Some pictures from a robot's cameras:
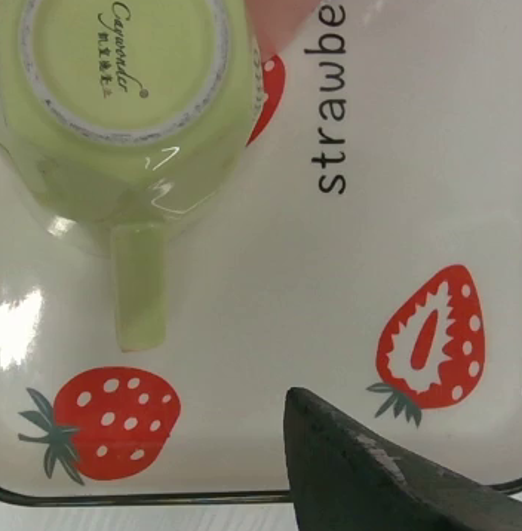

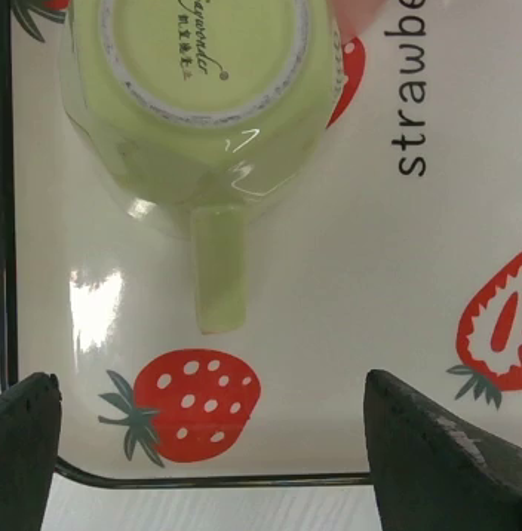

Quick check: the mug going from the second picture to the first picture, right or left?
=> left
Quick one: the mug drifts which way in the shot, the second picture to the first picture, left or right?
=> left
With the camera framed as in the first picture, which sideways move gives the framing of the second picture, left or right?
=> left
